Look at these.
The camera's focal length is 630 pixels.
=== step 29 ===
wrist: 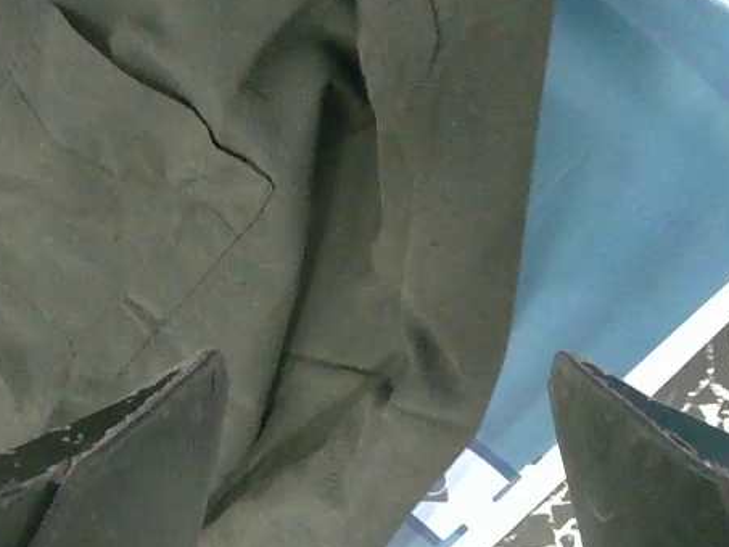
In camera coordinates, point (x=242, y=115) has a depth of 0.210 m.
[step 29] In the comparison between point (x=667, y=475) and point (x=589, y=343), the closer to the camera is point (x=667, y=475).
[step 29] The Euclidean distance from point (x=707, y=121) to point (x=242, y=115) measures 0.161 m.
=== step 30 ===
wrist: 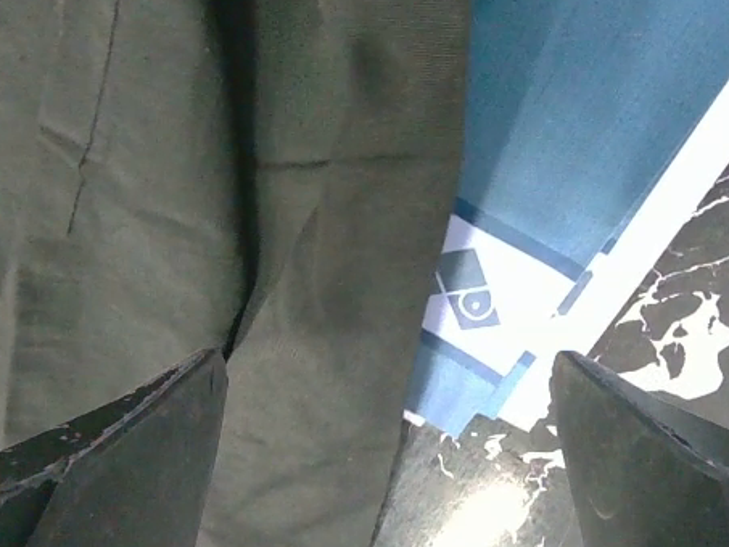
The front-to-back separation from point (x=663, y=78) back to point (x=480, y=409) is 0.068 m.
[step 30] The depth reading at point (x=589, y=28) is 0.166 m.
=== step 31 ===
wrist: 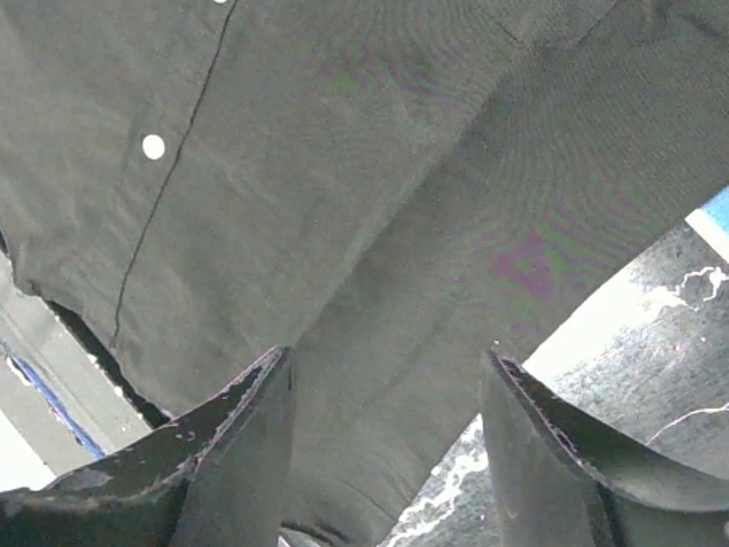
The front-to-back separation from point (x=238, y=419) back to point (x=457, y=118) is 0.141 m.
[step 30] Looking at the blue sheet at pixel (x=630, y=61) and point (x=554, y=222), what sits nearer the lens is the blue sheet at pixel (x=630, y=61).
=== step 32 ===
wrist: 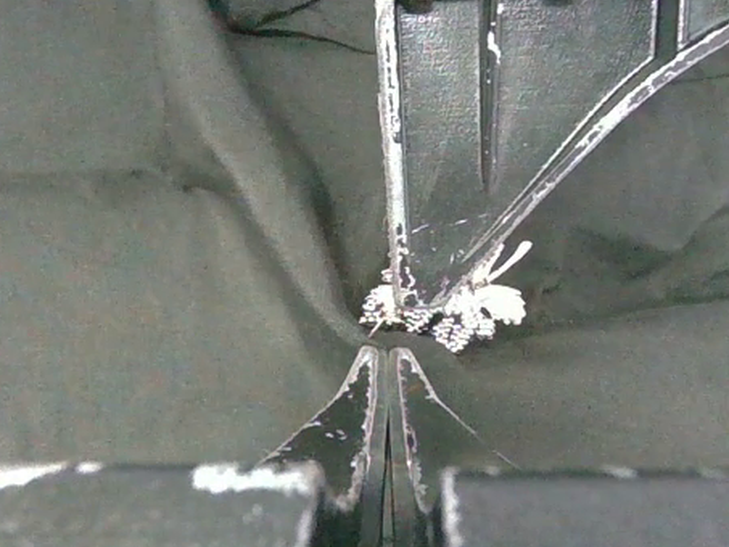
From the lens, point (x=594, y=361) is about 0.200 m away.
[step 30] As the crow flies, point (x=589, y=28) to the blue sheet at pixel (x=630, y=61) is 0.014 m.
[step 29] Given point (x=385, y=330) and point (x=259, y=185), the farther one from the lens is point (x=385, y=330).
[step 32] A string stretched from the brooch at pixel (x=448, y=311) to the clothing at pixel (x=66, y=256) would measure 0.123 m.
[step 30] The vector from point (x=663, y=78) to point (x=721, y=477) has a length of 0.126 m.
